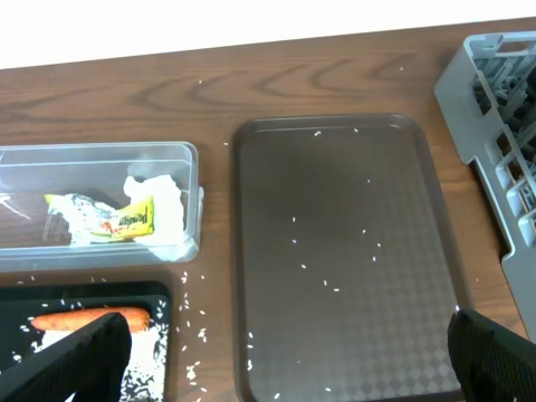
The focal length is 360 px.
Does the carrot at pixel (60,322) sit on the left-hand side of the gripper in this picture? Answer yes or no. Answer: yes
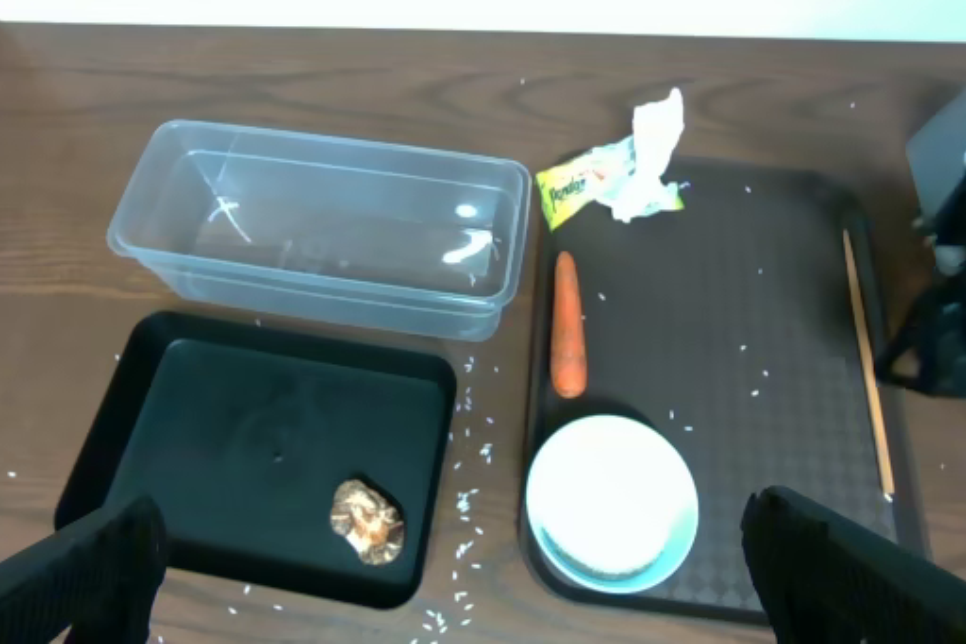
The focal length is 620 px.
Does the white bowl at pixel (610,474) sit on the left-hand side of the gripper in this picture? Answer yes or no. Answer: no
